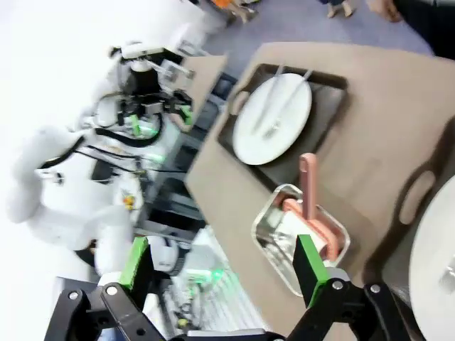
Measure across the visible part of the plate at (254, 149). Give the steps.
Actual span ≈ 26.5 cm
Edges: (244, 163), (300, 75)
Span in the image = sqrt((300 - 244)^2 + (163 - 75)^2) = 104 px
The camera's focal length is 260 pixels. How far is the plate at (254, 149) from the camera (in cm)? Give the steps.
Depth = focal length * actual span / span in the image = 260 * 26.5 / 104 = 66.2 cm
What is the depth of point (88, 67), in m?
3.512
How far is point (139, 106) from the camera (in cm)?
48.3
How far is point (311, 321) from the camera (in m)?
0.074
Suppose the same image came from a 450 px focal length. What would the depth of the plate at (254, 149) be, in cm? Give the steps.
Depth = focal length * actual span / span in the image = 450 * 26.5 / 104 = 114.7 cm
